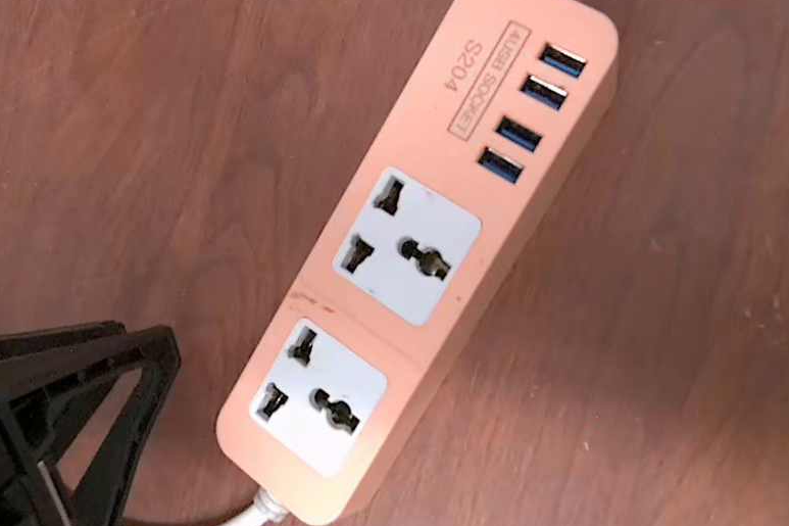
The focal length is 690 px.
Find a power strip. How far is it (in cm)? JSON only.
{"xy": [497, 112], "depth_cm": 20.1}
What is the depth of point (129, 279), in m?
0.271
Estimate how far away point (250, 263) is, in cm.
25.3
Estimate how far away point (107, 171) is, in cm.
28.1
